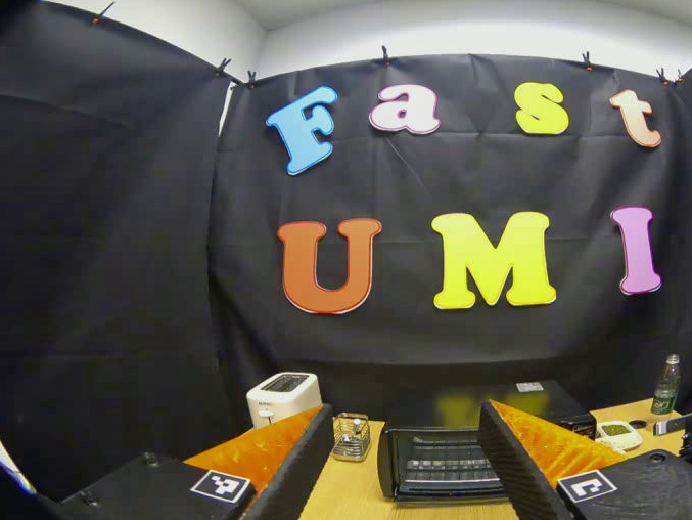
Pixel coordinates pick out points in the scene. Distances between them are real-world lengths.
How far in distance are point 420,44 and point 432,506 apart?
66.93 inches

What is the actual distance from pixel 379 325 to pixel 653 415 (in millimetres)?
782

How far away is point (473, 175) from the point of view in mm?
871

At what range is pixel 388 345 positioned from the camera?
0.811m

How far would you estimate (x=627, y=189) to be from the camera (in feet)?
2.350

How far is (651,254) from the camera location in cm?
61.8

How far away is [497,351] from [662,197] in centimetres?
78.0

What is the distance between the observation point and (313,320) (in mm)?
889

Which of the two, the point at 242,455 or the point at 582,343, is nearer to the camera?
the point at 242,455

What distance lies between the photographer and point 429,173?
0.910 meters

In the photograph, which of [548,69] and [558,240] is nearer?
[558,240]

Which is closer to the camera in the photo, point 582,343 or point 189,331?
point 582,343

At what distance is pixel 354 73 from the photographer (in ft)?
3.454

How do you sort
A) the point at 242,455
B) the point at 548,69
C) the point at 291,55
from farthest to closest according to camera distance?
the point at 291,55, the point at 548,69, the point at 242,455

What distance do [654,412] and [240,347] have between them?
1136 mm

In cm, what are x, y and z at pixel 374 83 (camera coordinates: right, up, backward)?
(7.0, 72.1, -102.0)

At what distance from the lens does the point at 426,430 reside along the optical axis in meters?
0.382

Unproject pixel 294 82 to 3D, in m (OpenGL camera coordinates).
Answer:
(-0.236, 0.777, -1.097)

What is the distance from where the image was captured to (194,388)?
836 millimetres

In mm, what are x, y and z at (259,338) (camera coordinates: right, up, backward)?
(-267, -260, -932)

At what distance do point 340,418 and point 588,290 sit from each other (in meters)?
0.723

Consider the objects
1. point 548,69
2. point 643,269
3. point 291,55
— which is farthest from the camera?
point 291,55

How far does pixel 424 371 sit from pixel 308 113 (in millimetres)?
1022
